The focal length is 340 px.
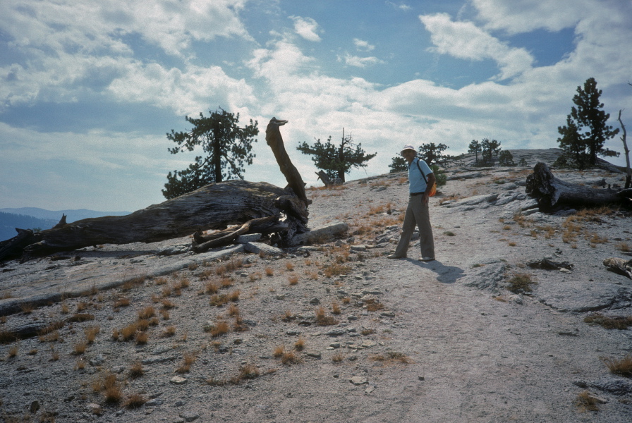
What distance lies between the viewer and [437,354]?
15.9ft

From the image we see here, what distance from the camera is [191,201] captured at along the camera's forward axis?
45.2 feet

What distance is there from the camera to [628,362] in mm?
4281

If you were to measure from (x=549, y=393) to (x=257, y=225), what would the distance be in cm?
1046

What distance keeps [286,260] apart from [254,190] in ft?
19.2

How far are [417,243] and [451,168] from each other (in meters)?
45.9

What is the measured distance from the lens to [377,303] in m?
6.83

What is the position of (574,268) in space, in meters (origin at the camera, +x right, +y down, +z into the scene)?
(6.17, 1.36, 8.13)

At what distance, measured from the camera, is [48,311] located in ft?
22.5

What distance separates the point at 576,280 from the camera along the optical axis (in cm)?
739

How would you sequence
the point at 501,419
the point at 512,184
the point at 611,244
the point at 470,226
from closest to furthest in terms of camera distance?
the point at 501,419, the point at 611,244, the point at 470,226, the point at 512,184

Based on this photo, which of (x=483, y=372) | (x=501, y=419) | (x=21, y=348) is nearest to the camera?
(x=501, y=419)

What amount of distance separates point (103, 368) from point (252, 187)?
1154 cm

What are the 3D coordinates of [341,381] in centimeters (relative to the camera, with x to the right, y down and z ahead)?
(31, 213, 426)

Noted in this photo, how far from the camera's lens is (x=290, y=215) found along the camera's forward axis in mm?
13898

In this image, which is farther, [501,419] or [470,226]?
[470,226]

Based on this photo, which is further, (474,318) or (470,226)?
(470,226)

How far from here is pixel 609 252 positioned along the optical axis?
9.30 m

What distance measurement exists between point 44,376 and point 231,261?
18.6 feet

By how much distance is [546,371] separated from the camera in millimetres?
4375

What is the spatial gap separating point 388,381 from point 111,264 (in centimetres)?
972

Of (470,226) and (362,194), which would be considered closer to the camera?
(470,226)

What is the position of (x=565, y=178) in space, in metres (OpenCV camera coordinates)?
(19.11, -2.57, 26.11)
